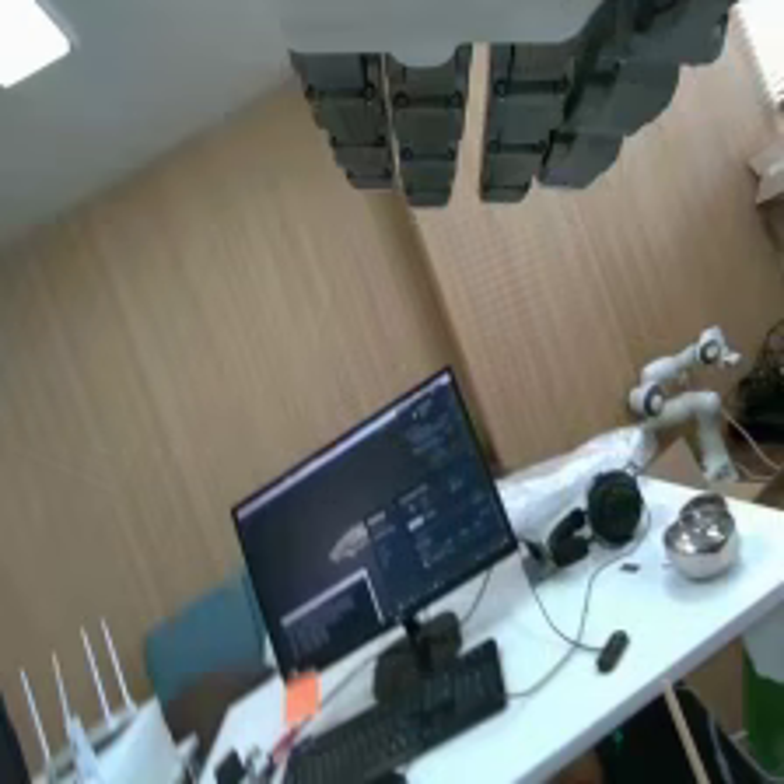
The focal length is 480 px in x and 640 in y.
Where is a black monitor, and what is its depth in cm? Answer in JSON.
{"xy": [344, 547], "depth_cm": 102.1}
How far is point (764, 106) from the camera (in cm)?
296.3
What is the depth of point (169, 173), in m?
2.662
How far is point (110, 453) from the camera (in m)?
2.623
